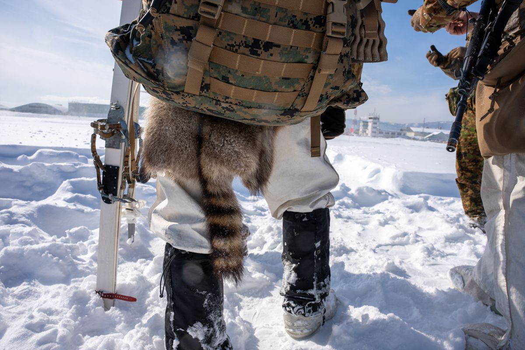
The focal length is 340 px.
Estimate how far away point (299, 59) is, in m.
0.861
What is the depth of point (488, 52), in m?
1.193
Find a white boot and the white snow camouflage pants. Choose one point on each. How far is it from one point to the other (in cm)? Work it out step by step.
White boot: pixel (310, 321), depth ≈ 125.3 cm
White snow camouflage pants: pixel (278, 194), depth ≈ 120.1 cm
Gap across the image ≈ 48.4 cm
Depth gap = 125.3 - 120.1 = 5.2 cm
Straight-line distance = √(gap across the image² + depth gap²) = √(48.4² + 5.2²) = 48.7 cm
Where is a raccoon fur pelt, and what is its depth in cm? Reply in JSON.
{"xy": [211, 168], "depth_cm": 96.6}
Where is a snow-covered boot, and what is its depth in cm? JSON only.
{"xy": [306, 272], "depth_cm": 125.1}
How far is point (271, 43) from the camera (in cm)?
82.9
